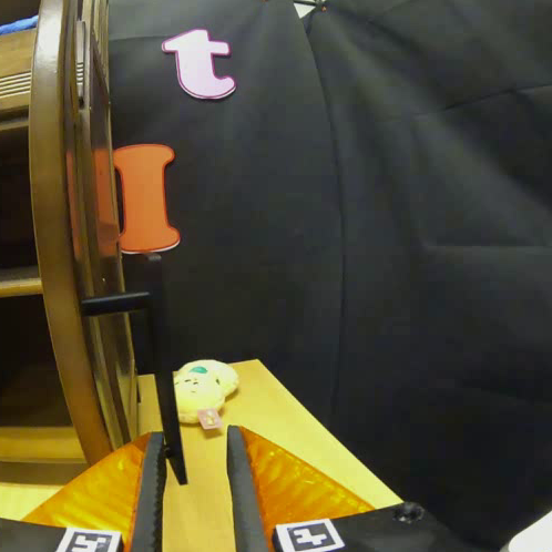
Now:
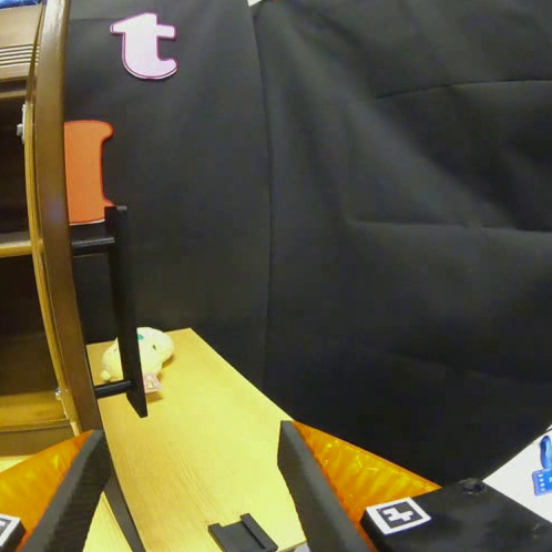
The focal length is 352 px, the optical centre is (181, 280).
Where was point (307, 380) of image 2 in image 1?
[376, 415]
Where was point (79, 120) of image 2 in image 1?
[137, 144]
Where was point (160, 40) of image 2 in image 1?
[214, 57]
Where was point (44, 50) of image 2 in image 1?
[40, 71]
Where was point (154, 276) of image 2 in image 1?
[224, 306]
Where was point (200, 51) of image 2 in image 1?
[256, 67]
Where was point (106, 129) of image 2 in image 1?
[168, 153]
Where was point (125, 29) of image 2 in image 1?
[177, 47]
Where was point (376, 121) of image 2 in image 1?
[444, 134]
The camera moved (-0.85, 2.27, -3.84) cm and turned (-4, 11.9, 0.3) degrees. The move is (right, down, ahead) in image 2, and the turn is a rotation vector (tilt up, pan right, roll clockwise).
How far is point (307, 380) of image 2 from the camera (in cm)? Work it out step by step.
Same point in image 1: (376, 415)
Lens distortion: too large to triangulate
Depth by eye ≈ 101.8 cm
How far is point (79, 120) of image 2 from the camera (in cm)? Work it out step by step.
Same point in image 1: (137, 144)
Lens distortion: too large to triangulate
Depth by eye ≈ 91.2 cm
